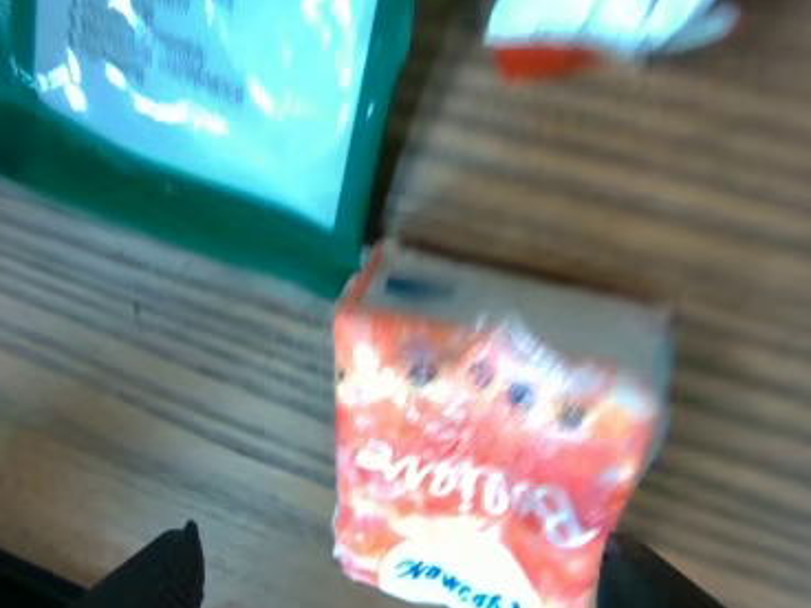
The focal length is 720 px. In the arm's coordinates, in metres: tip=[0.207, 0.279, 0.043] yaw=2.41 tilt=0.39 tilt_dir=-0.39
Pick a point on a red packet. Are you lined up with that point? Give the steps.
Red packet: pixel (501, 368)
Going straight down, the gripper lands at: (463, 427)
Offset right in the picture ~ 0.006 m
Offset up in the picture ~ 0.013 m
Picture right, in the arm's axes = (cos(yaw), sin(yaw)) = (cos(2.41), sin(2.41)) = (-0.744, 0.668)
Picture up, in the arm's axes = (-sin(yaw), cos(yaw)) = (-0.668, -0.744)
Move = offset right * picture right + offset up * picture up = 0.006 * (-0.744, 0.668) + 0.013 * (-0.668, -0.744) = (-0.013, -0.006) m
Goal = tip + move = (0.207, 0.279) + (-0.013, -0.006) = (0.194, 0.273) m
Length of the move = sqrt((-0.013)**2 + (-0.006)**2) = 0.014 m
Lined up (within 0.02 m)? 0.014 < 0.02, so yes
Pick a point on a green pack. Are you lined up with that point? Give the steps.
Green pack: pixel (144, 56)
Going straight down, the gripper lands at: (463, 427)
Offset right in the picture ~ -0.060 m
Offset up in the picture ~ 0.052 m
Picture right, in the arm's axes = (cos(yaw), sin(yaw)) = (cos(2.41), sin(2.41)) = (-0.744, 0.668)
Picture up, in the arm's axes = (-sin(yaw), cos(yaw)) = (-0.668, -0.744)
Move = offset right * picture right + offset up * picture up = -0.060 * (-0.744, 0.668) + 0.052 * (-0.668, -0.744) = (0.010, -0.079) m
Goal = tip + move = (0.207, 0.279) + (0.010, -0.079) = (0.217, 0.200) m
Length of the move = sqrt(0.010**2 + (-0.079)**2) = 0.080 m
Lined up (within 0.02 m)? 0.080 >= 0.02, so no
